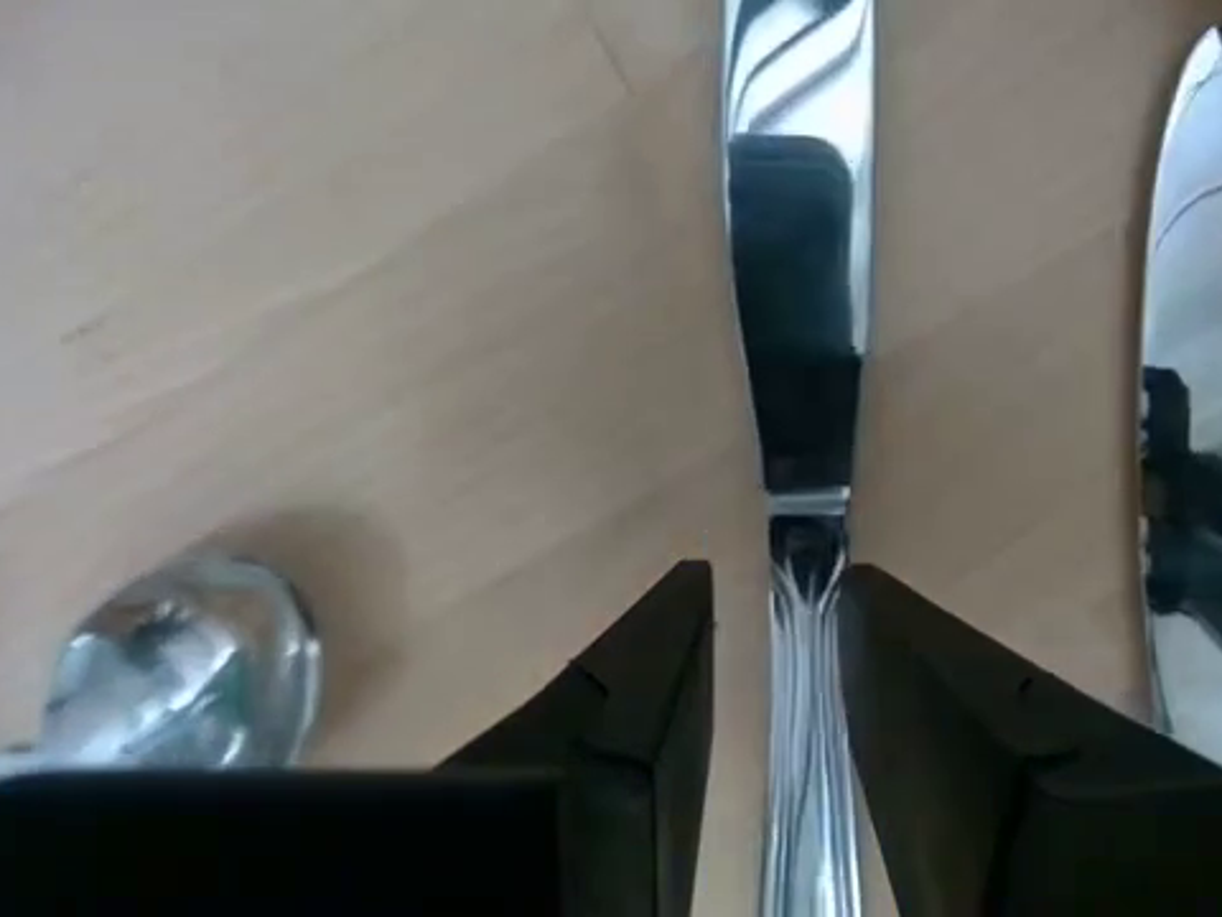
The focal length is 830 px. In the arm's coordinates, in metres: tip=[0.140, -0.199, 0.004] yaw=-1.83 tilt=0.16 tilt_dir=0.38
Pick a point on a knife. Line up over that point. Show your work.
Knife: pixel (1213, 385)
Going straight down, the gripper lands at: (784, 552)
Error right in the image ≈ 0.061 m
Error up in the image ≈ 0.027 m
Image right, in the arm's axes = (cos(yaw), sin(yaw)) = (cos(-1.83), sin(-1.83)) = (-0.256, -0.967)
Image up, in the arm's axes = (-sin(yaw), cos(yaw)) = (0.967, -0.256)
Move = error right × image right + error up × image up = 0.061 × (-0.256, -0.967) + 0.027 × (0.967, -0.256) = (0.010, -0.066) m
Target = tip + move = (0.140, -0.199) + (0.010, -0.066) = (0.150, -0.265) m
Distance to move = √(0.010² + (-0.066)²) = 0.067 m
Lined up before moving (within 0.02 m)? 0.067 ≥ 0.02, so no
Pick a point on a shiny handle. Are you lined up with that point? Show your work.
Shiny handle: pixel (813, 869)
Going straight down, the gripper lands at: (784, 552)
Error right in the image ≈ 0.006 m
Error up in the image ≈ -0.052 m
Image right, in the arm's axes = (cos(yaw), sin(yaw)) = (cos(-1.83), sin(-1.83)) = (-0.256, -0.967)
Image up, in the arm's axes = (-sin(yaw), cos(yaw)) = (0.967, -0.256)
Move = error right × image right + error up × image up = 0.006 × (-0.256, -0.967) + (-0.052) × (0.967, -0.256) = (-0.052, 0.008) m
Target = tip + move = (0.140, -0.199) + (-0.052, 0.008) = (0.088, -0.191) m
Distance to move = √((-0.052)² + 0.008²) = 0.053 m
Lined up (within 0.02 m)? 0.053 ≥ 0.02, so no
